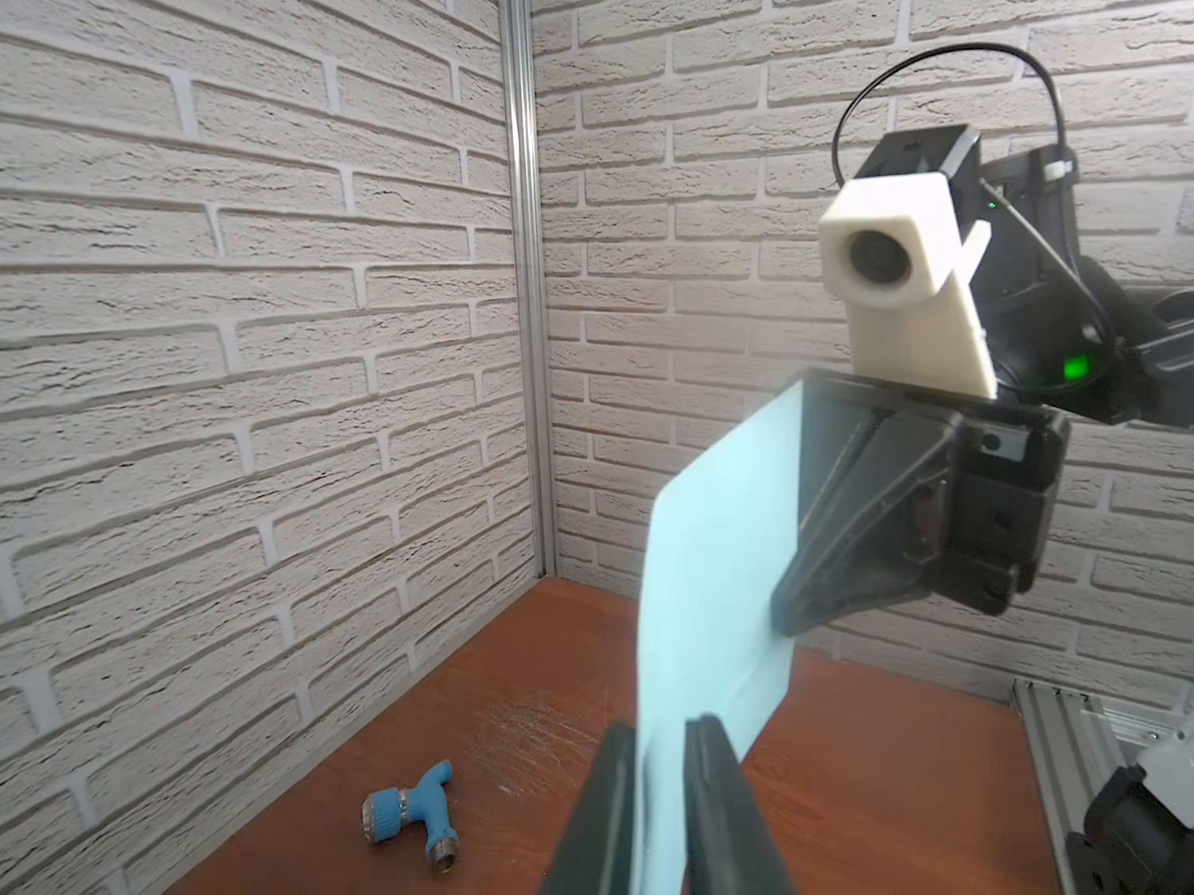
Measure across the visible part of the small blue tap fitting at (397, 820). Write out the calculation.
Physical size: about 7.5 cm
Edges: (362, 823), (447, 816)
Size in the image = sqrt((447 - 362)^2 + (823 - 816)^2) = 85 px
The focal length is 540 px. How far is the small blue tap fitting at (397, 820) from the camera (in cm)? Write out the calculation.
Depth = focal length * physical size / size in the image = 540 * 7.5 / 85 = 47.6 cm
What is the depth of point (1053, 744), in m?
0.601
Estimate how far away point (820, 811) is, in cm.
52.5
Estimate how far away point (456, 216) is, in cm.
70.9
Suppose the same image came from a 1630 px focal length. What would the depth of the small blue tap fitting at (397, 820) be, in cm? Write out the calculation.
Depth = focal length * physical size / size in the image = 1630 * 7.5 / 85 = 143.8 cm
